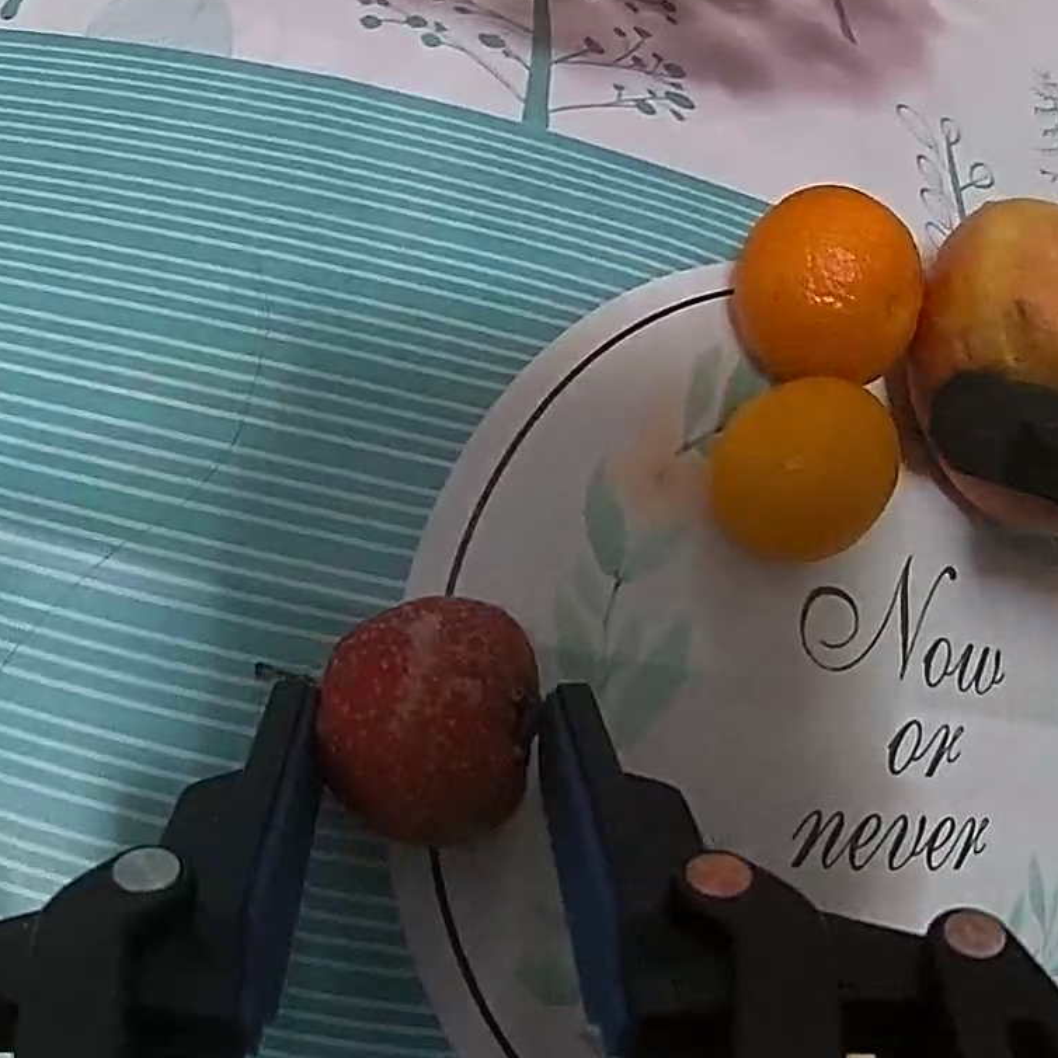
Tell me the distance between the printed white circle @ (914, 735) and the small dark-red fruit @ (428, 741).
~0.109 m
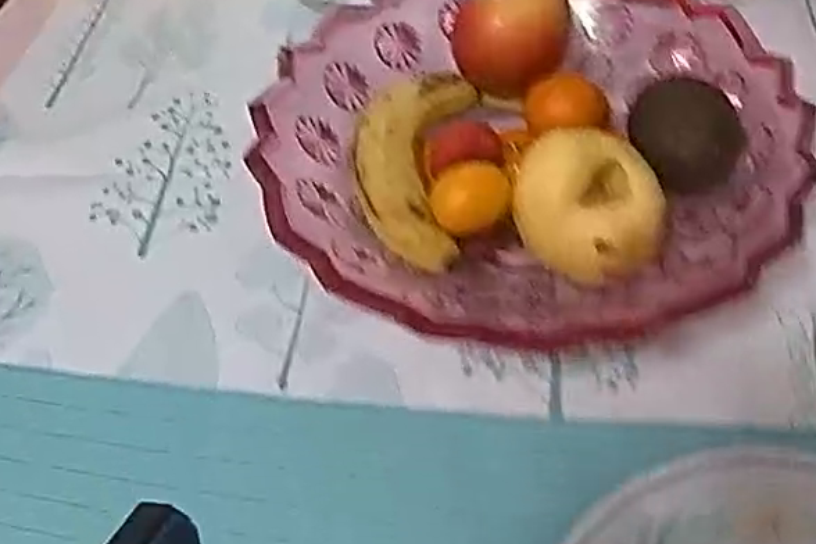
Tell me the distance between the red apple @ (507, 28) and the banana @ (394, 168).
~0.098 m
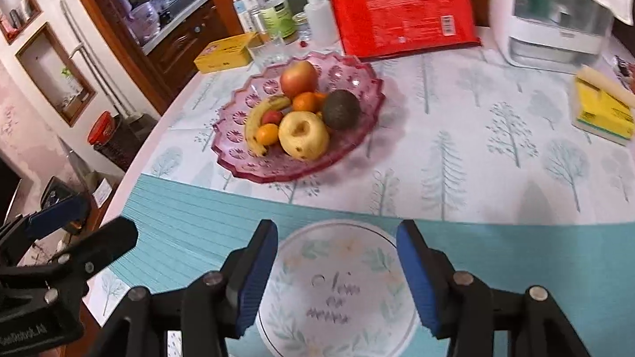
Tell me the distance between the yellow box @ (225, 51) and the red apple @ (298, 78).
~0.356 m
